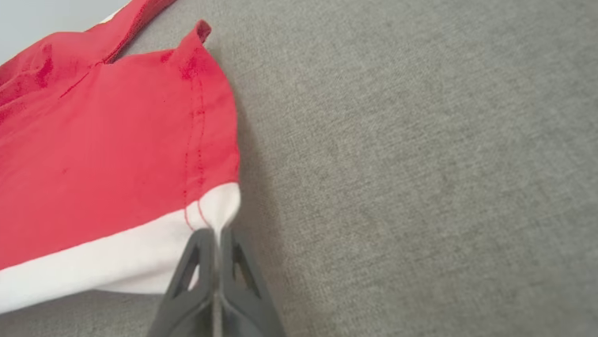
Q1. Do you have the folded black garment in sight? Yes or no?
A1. No.

